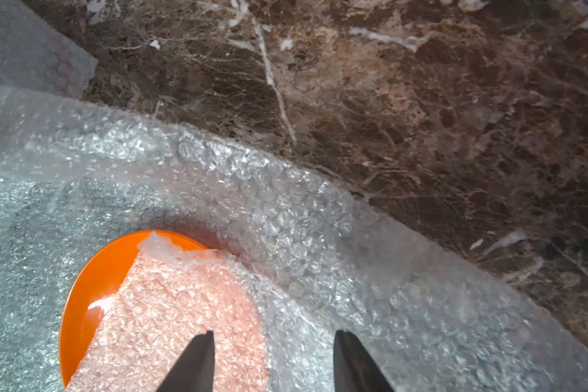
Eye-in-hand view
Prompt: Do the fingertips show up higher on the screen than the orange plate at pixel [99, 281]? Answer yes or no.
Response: No

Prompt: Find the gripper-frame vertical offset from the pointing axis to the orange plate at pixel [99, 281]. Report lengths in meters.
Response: Down 0.062 m

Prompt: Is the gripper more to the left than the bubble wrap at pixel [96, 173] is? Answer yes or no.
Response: No

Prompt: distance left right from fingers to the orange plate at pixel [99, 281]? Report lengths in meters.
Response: Left 0.124 m

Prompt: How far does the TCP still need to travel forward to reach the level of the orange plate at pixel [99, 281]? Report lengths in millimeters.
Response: 93 mm

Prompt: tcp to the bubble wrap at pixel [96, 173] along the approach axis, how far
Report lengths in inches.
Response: 5.4 in

